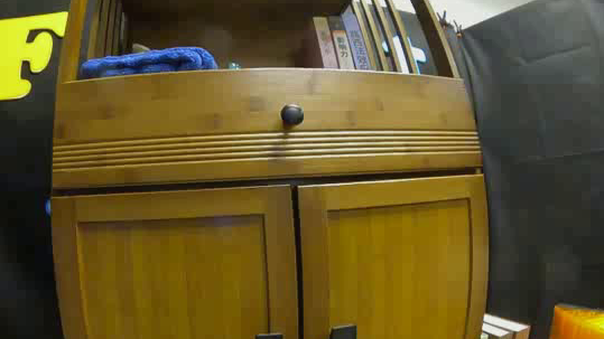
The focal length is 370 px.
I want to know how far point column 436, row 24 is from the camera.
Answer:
Approximately 53.9 centimeters
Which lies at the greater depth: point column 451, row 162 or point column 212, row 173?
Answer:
Point column 451, row 162
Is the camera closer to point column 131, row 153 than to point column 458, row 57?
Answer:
Yes
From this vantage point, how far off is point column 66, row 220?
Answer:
Approximately 33.7 centimeters
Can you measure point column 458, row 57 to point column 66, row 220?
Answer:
Approximately 148.8 centimeters
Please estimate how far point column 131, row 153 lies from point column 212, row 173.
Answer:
Approximately 9.7 centimeters
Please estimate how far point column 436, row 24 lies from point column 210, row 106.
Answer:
Approximately 41.9 centimeters
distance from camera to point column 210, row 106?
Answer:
Approximately 40.9 centimeters
